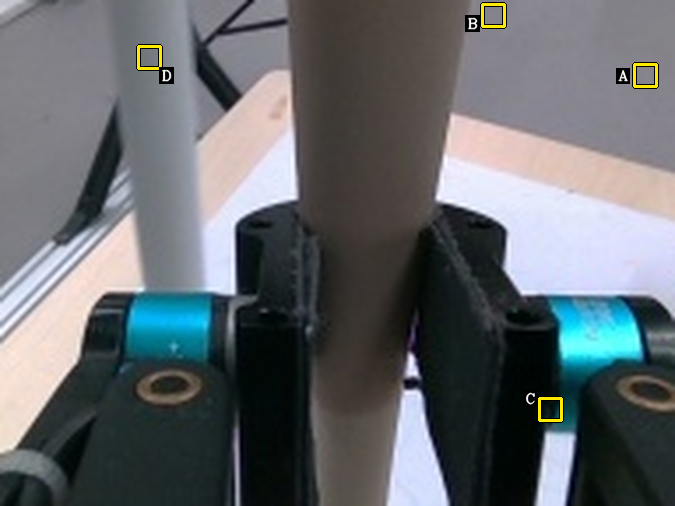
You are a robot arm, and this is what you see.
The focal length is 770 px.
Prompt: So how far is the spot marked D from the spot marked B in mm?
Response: roughly 2481 millimetres

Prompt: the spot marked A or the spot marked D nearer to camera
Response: I'd say the spot marked D.

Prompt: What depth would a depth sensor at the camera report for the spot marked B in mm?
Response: 2474 millimetres from the camera.

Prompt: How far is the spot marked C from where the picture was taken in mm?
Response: It's 76 millimetres away.

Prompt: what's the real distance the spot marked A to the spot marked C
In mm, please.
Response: About 2389 millimetres, straight-line.

